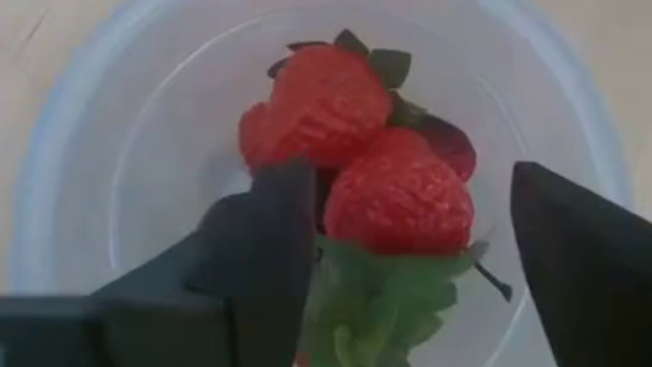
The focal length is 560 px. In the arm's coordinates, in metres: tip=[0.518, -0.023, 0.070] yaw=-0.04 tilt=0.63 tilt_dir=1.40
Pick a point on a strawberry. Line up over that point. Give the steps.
Strawberry: pixel (398, 194)
Spot straight below the gripper: (408, 201)
Offset right in the picture ~ -0.002 m
Offset up in the picture ~ 0.002 m
Picture right, in the arm's axes = (cos(yaw), sin(yaw)) = (cos(-0.04), sin(-0.04)) = (0.999, -0.040)
Picture up, in the arm's axes = (-sin(yaw), cos(yaw)) = (0.040, 0.999)
Move = offset right * picture right + offset up * picture up = -0.002 * (0.999, -0.040) + 0.002 * (0.040, 0.999) = (-0.002, 0.002) m
Target = tip + move = (0.518, -0.023) + (-0.002, 0.002) = (0.516, -0.021) m
Length of the move = sqrt((-0.002)**2 + 0.002**2) = 0.003 m
Lined up to begin with (within 0.02 m)? 0.003 < 0.02, so yes
